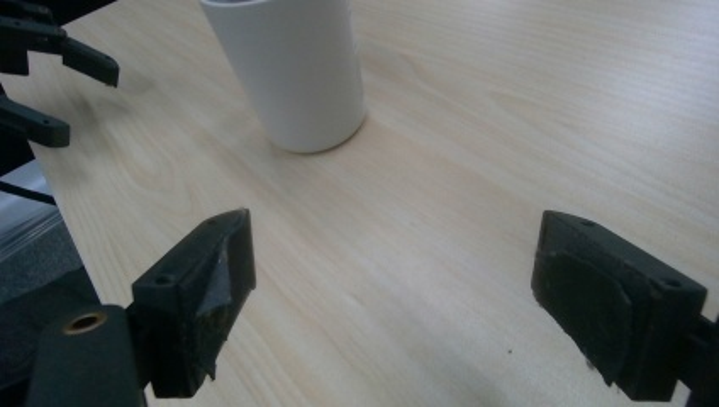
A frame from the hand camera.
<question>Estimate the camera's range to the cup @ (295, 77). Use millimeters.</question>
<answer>191 mm</answer>
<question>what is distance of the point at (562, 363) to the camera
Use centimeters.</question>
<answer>14.0 cm</answer>
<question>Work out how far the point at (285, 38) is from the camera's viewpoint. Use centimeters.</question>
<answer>17.3 cm</answer>
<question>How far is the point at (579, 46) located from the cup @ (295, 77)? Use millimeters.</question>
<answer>204 mm</answer>
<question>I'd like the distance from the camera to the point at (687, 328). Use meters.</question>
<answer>0.063 m</answer>
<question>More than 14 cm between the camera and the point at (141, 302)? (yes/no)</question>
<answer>No</answer>
